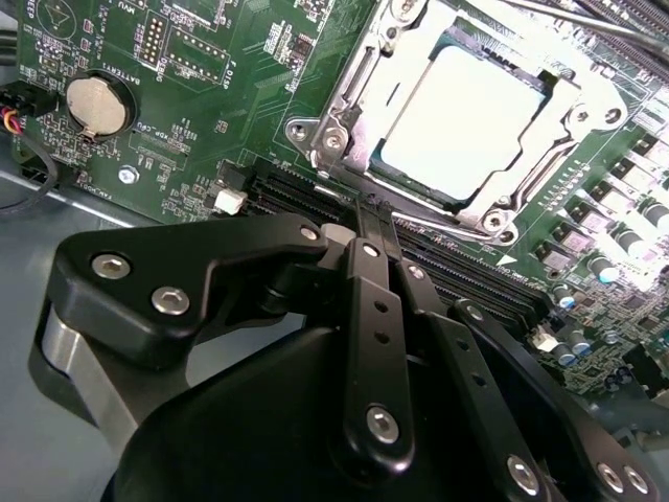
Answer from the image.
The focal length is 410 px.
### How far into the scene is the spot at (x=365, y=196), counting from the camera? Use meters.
0.159 m

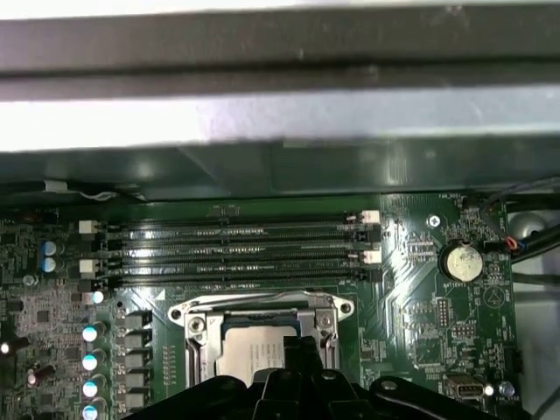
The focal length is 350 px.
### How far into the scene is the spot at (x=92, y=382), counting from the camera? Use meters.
0.181 m

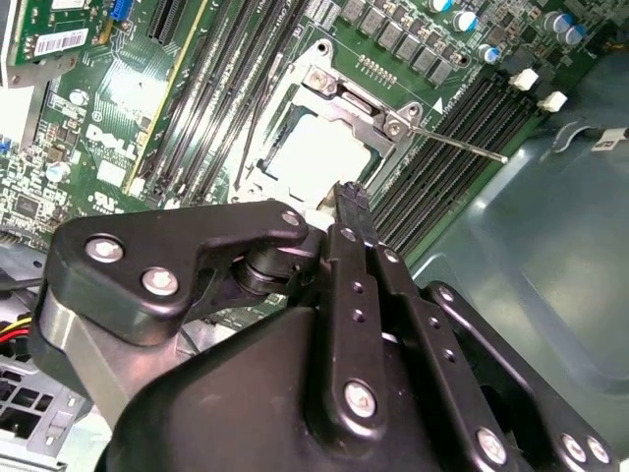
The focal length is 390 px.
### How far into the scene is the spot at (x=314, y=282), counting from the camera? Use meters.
0.108 m

